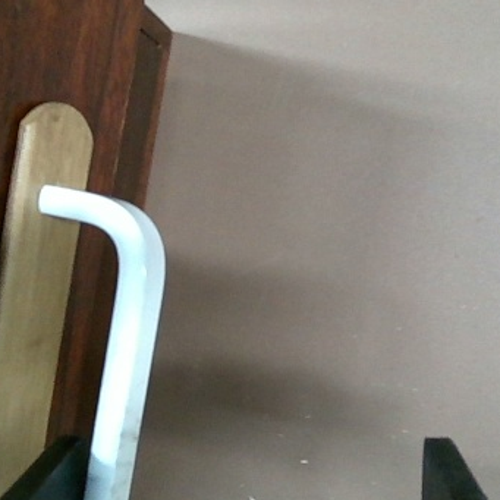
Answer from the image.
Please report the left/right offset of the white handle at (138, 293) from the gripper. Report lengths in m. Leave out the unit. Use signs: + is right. -0.027
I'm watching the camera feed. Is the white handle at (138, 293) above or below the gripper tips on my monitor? above
